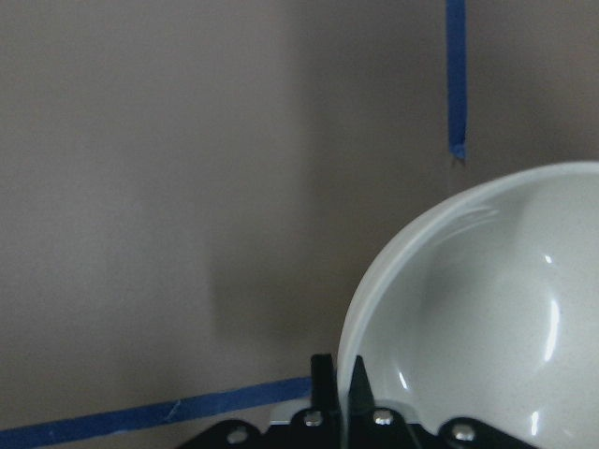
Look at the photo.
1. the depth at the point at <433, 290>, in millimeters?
approx. 202 mm
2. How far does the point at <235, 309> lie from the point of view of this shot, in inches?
approx. 7.4 in
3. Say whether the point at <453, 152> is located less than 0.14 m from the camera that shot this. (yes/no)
no
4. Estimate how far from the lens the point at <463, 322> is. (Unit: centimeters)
approx. 20.4 cm
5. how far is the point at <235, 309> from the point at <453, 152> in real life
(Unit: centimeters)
approx. 12.3 cm
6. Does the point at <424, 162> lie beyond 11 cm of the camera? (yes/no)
yes
